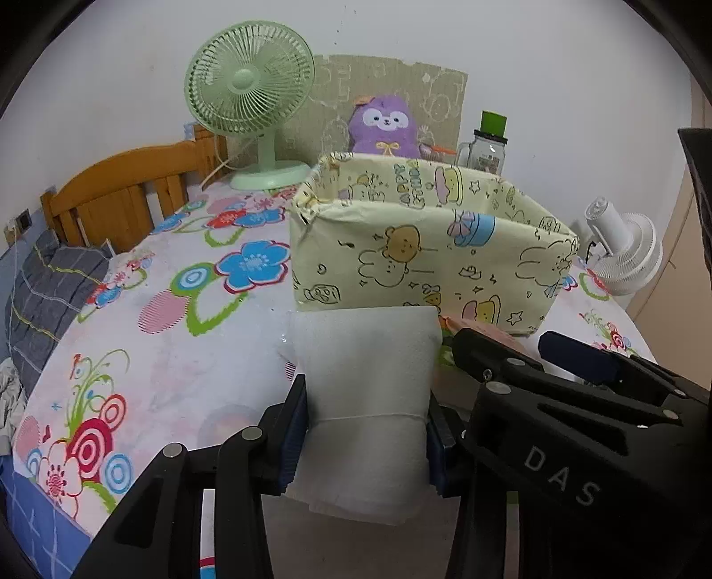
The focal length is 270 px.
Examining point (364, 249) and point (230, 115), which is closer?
point (364, 249)

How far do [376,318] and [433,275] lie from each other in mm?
62

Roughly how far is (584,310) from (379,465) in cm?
30.4

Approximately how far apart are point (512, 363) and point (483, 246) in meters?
0.087

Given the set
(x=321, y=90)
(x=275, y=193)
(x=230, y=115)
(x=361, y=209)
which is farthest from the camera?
(x=321, y=90)

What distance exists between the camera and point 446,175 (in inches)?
9.78

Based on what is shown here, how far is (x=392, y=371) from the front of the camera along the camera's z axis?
99 millimetres

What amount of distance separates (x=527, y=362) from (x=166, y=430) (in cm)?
19.5

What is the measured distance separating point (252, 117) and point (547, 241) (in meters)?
0.428

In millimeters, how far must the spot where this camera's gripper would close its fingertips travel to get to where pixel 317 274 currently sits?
66

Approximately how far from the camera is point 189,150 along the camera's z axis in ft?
1.582

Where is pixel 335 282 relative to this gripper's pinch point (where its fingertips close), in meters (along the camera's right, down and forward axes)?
(-0.013, -0.052, 0.031)

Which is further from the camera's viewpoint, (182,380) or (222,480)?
(182,380)

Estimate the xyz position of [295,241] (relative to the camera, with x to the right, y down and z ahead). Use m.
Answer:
(-0.035, -0.038, 0.145)

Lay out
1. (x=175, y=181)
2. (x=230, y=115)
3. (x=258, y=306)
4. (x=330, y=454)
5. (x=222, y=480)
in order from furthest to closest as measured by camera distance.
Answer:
1. (x=175, y=181)
2. (x=230, y=115)
3. (x=258, y=306)
4. (x=330, y=454)
5. (x=222, y=480)

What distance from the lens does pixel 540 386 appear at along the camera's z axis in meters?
0.068

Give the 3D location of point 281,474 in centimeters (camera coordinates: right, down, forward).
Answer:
(-2.2, 4.6, 6.6)

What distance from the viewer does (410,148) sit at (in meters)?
0.452

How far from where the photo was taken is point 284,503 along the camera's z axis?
111 millimetres

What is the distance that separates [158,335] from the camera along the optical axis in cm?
18.3

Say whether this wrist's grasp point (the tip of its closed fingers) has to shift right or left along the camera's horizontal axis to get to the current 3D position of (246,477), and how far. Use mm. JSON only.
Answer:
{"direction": "left", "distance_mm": 29}

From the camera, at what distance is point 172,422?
0.133 m

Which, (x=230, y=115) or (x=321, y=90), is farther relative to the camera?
(x=321, y=90)

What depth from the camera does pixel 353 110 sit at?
488mm

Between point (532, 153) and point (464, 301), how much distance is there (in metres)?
0.654

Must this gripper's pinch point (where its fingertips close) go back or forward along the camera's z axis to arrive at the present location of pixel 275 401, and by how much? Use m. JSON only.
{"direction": "forward", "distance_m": 0.025}

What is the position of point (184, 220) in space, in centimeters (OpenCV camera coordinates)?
(-26.9, -14.0, 34.5)
